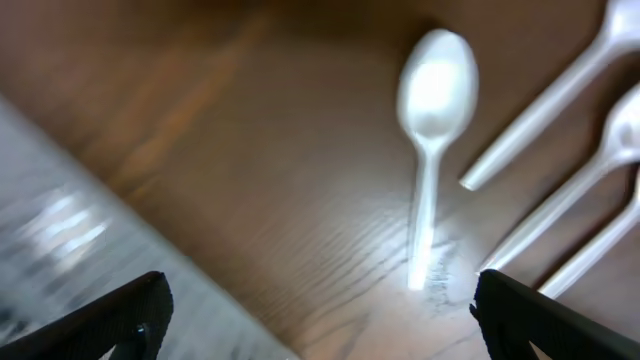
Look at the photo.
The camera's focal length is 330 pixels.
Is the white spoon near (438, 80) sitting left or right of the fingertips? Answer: To line up with the white spoon near (438, 80), the gripper must shift right.
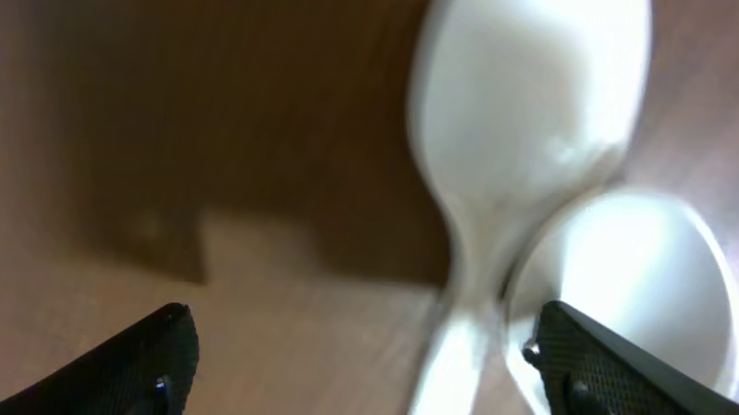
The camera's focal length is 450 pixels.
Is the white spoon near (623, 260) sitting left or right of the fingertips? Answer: To line up with the white spoon near (623, 260), the gripper must shift right.
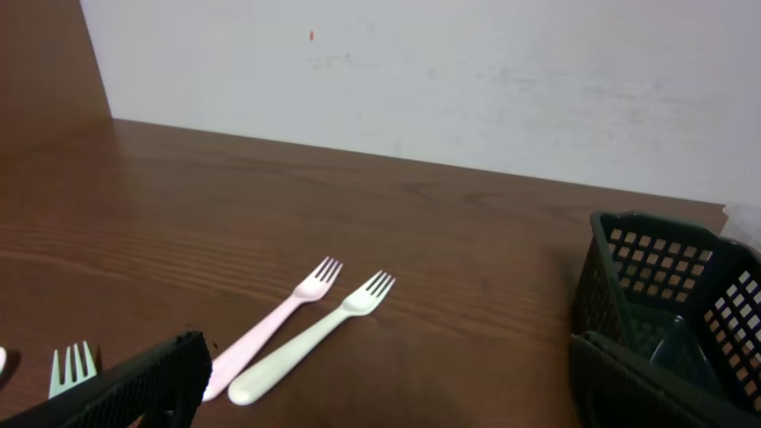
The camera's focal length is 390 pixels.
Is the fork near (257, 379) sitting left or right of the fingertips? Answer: To line up with the fork near (257, 379), the gripper must shift left.
